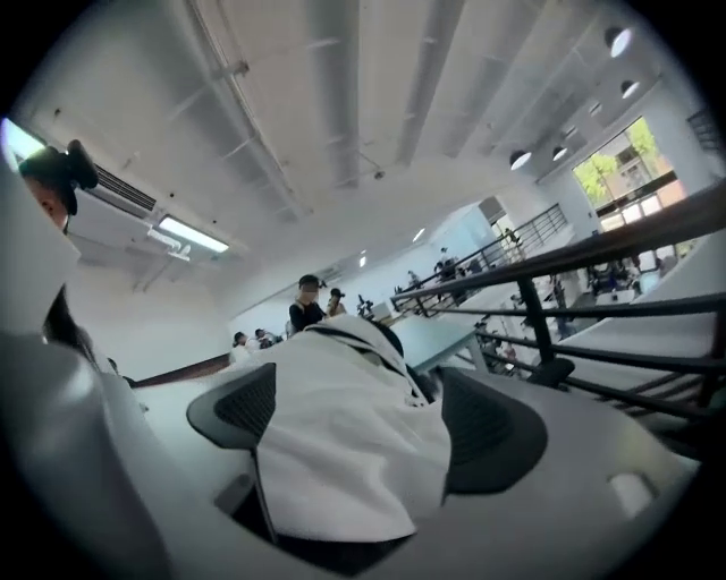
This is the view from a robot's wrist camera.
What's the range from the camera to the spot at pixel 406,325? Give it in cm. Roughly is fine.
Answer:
176 centimetres.
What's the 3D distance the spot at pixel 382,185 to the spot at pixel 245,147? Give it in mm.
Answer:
2968 millimetres.
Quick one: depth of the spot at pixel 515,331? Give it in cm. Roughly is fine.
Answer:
316 centimetres.
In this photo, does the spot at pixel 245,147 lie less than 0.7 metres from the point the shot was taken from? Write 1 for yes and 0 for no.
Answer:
0
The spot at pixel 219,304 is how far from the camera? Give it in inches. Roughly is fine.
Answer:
143 inches.
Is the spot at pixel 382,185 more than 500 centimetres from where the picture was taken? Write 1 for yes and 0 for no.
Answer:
0
